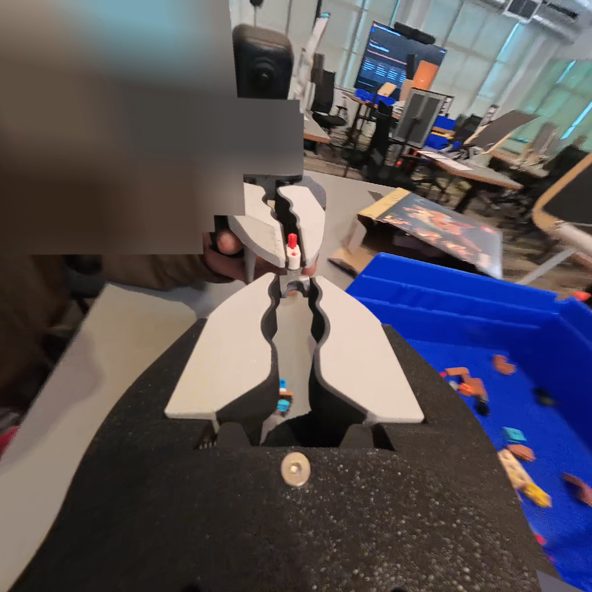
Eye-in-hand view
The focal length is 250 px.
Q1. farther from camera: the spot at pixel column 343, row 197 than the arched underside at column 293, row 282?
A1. yes

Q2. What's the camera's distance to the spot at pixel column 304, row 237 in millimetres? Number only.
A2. 141

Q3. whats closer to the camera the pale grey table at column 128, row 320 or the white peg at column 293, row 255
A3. white peg

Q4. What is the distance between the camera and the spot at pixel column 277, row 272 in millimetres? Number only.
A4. 229

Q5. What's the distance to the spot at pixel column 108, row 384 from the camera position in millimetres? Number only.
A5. 239

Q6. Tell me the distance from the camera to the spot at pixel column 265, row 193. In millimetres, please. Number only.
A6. 173

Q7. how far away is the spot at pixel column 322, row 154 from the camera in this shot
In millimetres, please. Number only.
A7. 4383

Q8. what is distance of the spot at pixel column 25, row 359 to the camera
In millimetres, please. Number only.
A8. 241

